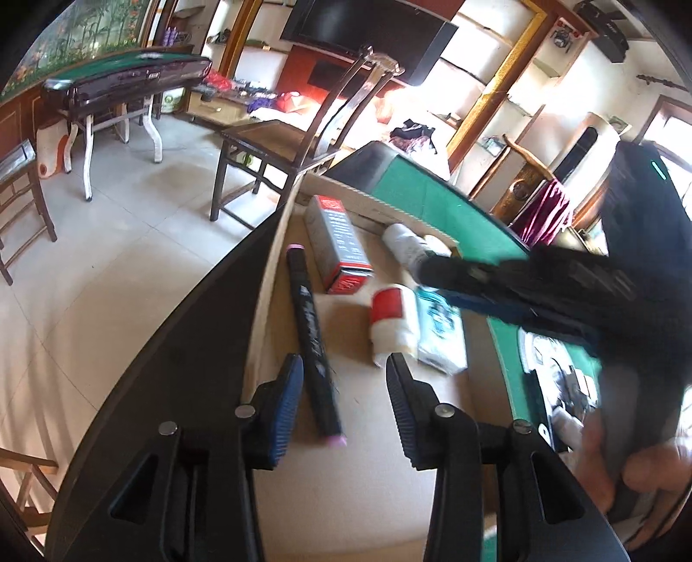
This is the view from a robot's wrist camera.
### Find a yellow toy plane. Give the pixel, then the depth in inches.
no yellow toy plane in view

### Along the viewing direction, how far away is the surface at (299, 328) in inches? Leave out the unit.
6.6

